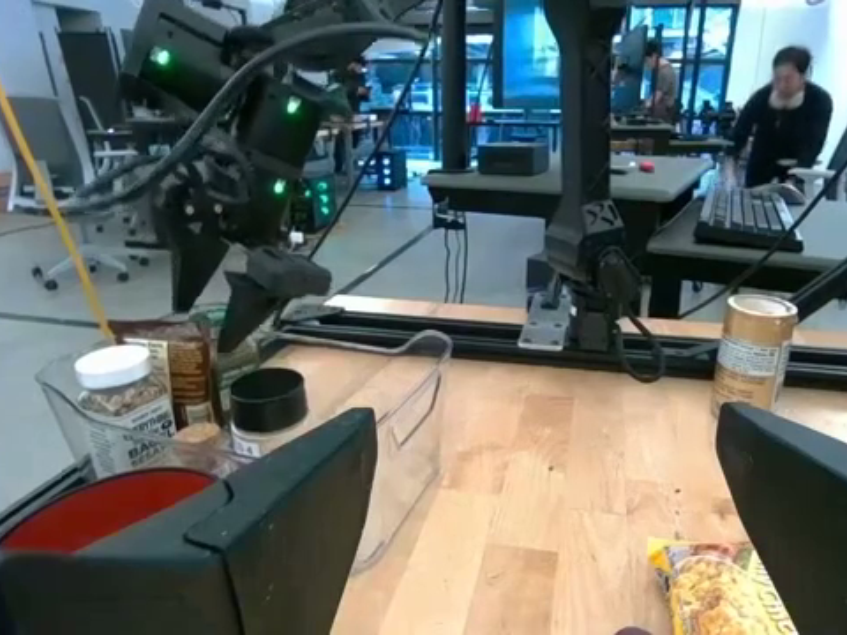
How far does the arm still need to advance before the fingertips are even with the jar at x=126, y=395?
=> 9.6 inches
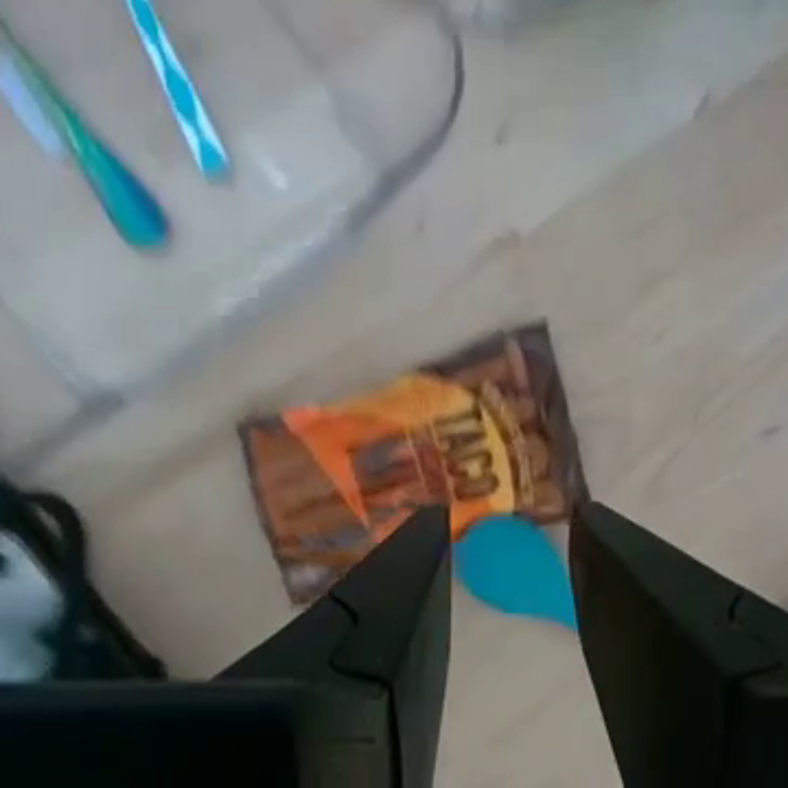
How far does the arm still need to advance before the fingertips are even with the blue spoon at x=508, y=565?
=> 5.4 inches
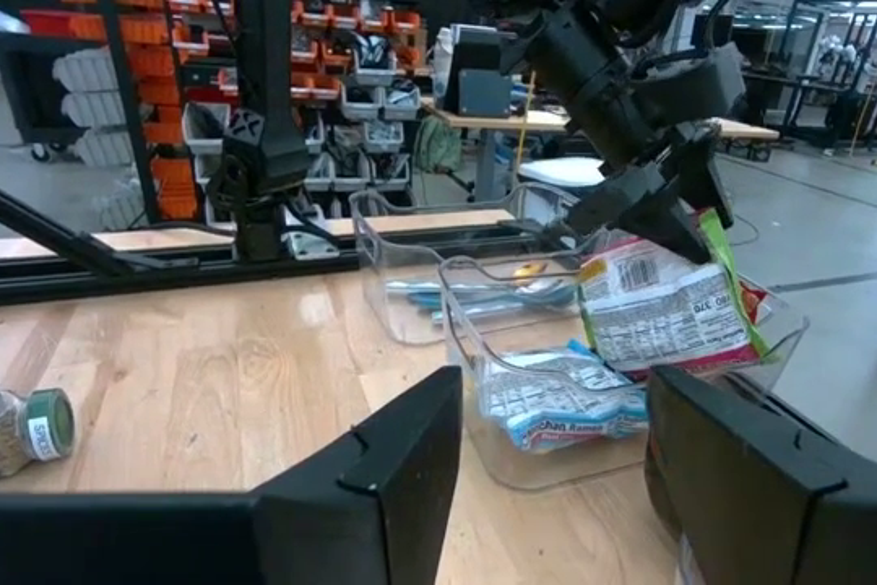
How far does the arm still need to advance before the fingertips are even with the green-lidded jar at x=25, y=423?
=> 6.8 inches
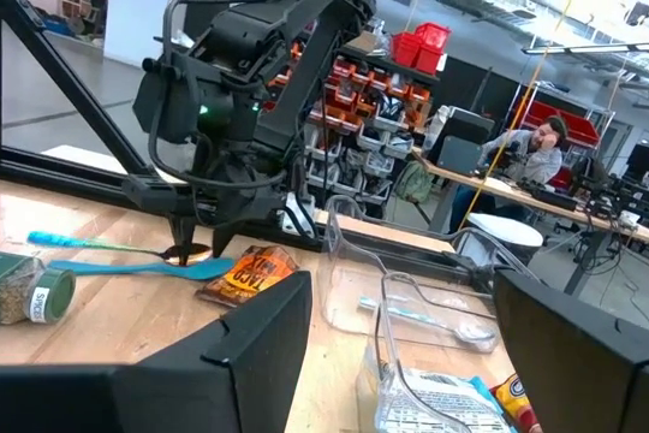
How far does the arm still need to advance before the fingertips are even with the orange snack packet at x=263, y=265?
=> 12.8 inches
